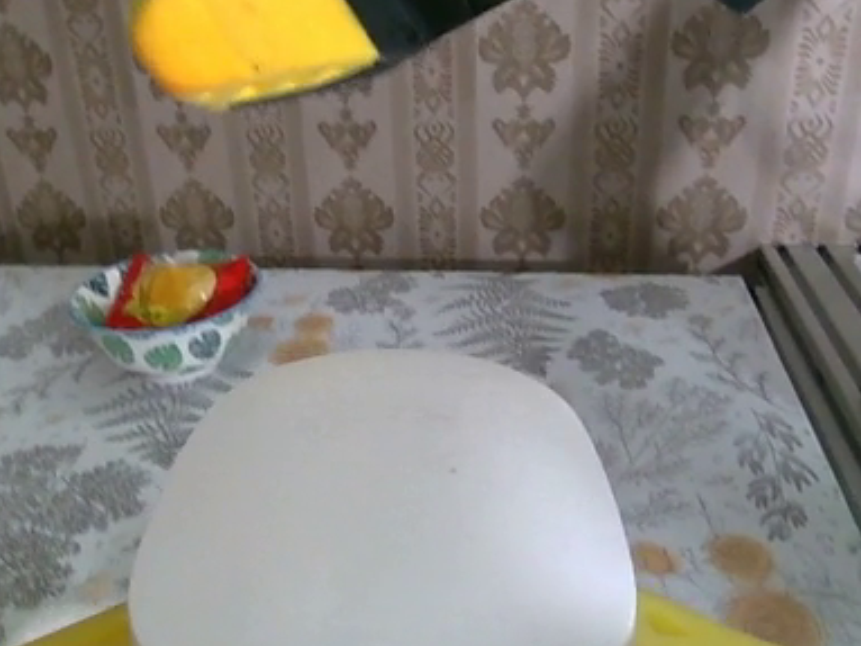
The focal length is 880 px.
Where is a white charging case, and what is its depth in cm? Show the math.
Position in the image: (383, 593)
Endpoints: (129, 604), (635, 604)
Size in pixels = 635 - 129 = 506 px
True size ≈ 3.7 cm
Distance = focal length · true size / size in pixels = 880 · 3.7 / 506 = 6.4 cm
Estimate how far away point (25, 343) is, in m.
0.624
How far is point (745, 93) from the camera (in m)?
0.644
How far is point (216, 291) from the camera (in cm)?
55.4
